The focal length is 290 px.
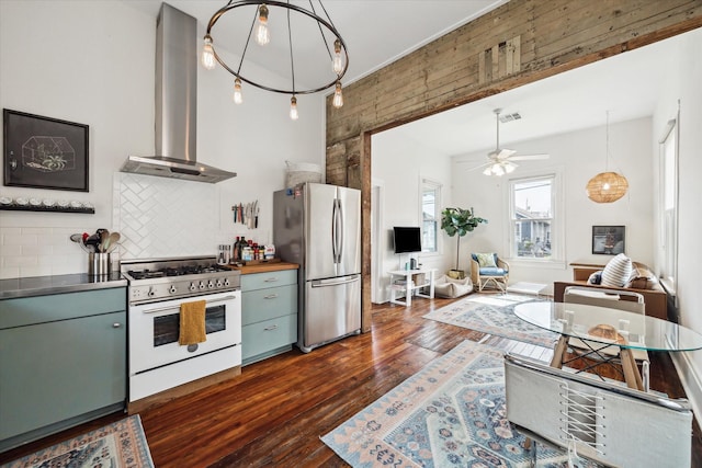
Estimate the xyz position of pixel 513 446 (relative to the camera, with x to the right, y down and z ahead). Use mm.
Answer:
(971, 1269, 1756)

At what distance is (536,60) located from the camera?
89.3 inches

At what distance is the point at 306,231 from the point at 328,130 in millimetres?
1743

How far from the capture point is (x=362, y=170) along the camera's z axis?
3.69m

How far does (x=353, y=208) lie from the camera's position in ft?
11.7

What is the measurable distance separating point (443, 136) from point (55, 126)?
568 cm

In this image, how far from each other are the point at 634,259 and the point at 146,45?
7.68 metres

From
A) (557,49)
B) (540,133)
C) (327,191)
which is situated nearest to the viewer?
(557,49)

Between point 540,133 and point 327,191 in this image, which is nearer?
point 327,191

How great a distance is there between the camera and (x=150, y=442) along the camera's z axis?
181cm

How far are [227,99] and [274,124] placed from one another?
1.94ft

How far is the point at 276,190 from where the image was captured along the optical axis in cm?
363

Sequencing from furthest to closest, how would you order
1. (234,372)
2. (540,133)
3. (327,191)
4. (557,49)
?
(540,133), (327,191), (234,372), (557,49)

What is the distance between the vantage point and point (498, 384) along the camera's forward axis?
2.45m

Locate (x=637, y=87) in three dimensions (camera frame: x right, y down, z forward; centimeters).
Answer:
(395, -202, 405)

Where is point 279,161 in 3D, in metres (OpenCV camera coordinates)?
(-0.90, -0.90, 3.67)

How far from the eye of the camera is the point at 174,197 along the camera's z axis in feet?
9.34

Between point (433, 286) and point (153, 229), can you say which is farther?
point (433, 286)

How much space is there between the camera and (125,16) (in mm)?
2590

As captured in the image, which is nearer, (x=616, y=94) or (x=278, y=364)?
(x=278, y=364)

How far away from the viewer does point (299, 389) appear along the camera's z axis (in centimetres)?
241

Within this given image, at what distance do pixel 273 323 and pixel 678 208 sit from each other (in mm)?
4272

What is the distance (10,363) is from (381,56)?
3906mm
